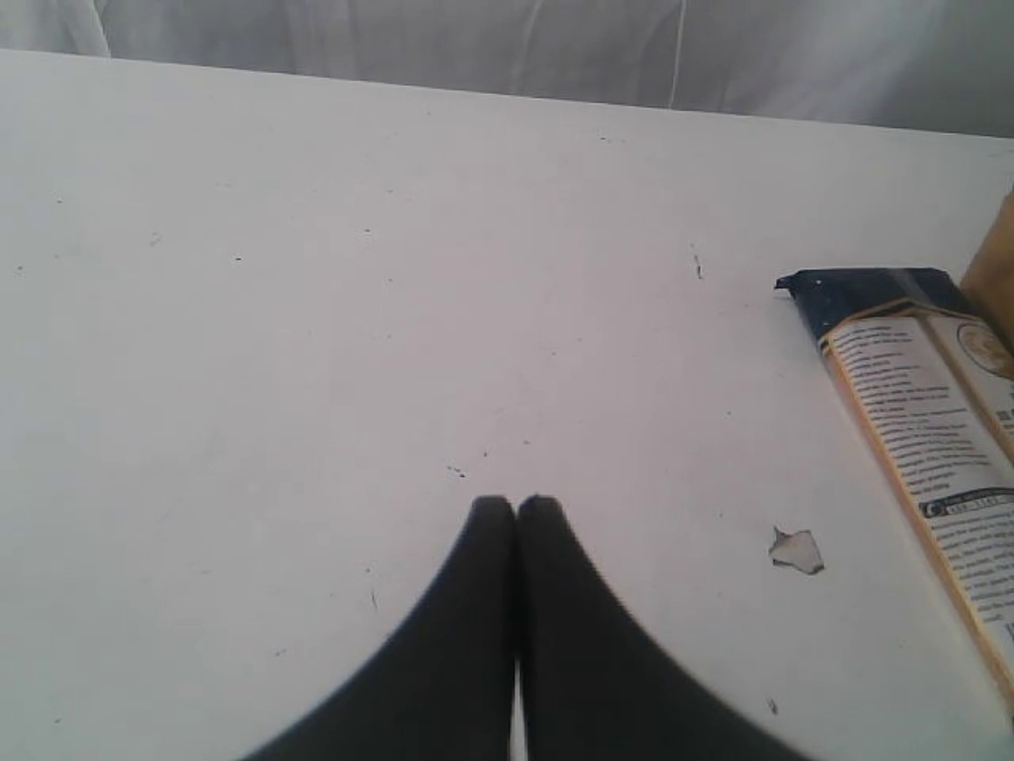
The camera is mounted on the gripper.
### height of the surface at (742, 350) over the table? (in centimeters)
0.0 cm

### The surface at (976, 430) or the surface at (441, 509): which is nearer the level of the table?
The surface at (441, 509)

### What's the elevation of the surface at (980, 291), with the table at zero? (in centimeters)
3.4 cm

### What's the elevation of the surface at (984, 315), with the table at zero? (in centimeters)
2.7 cm

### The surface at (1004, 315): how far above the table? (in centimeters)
3.4 cm

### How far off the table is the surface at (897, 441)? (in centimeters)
1.7 cm

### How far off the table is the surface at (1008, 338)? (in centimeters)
2.7 cm

